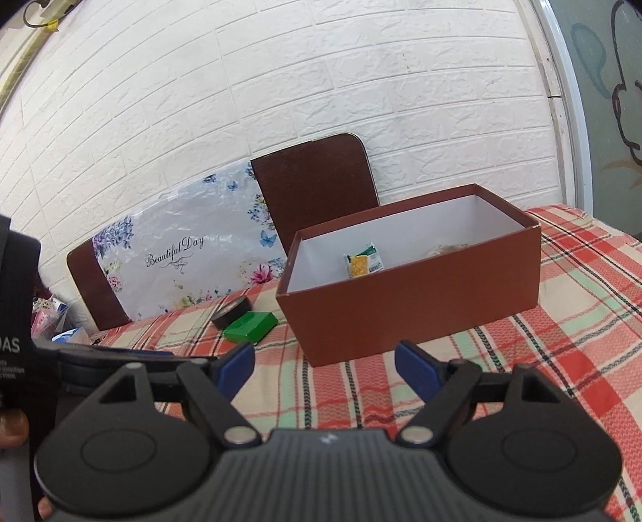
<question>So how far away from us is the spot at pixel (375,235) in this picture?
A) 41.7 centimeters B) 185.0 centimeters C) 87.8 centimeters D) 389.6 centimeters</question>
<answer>A)</answer>
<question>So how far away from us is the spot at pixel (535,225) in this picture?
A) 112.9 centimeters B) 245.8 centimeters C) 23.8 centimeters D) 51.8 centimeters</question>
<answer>C)</answer>
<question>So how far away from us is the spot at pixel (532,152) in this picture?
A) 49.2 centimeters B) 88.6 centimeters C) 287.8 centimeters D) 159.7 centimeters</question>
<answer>A)</answer>
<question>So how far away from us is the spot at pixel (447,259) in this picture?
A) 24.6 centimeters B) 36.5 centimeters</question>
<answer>A)</answer>
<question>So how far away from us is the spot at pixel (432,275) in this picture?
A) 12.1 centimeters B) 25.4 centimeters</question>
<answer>B)</answer>
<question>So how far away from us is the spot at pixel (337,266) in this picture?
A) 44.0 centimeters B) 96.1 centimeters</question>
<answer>A)</answer>
